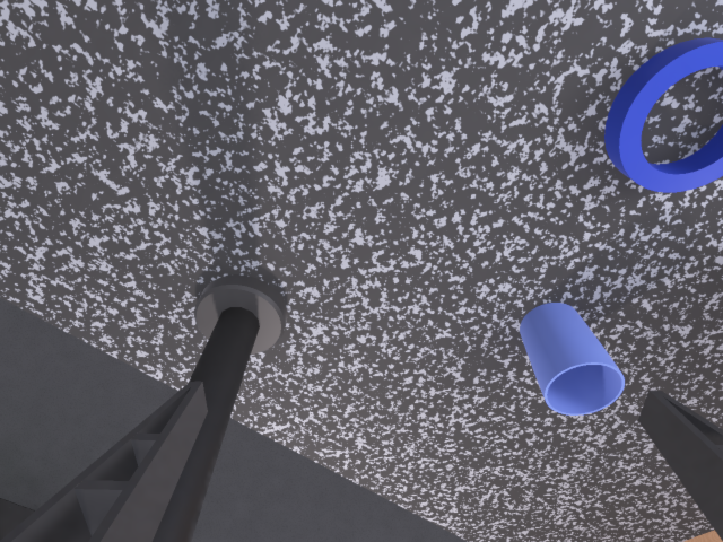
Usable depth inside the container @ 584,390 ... 81 millimetres
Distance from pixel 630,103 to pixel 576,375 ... 251 millimetres
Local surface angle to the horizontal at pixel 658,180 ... 0 degrees
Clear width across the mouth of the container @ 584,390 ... 62 millimetres
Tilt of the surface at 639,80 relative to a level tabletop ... 89 degrees
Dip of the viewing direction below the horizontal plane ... 57 degrees
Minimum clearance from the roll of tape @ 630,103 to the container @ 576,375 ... 131 millimetres
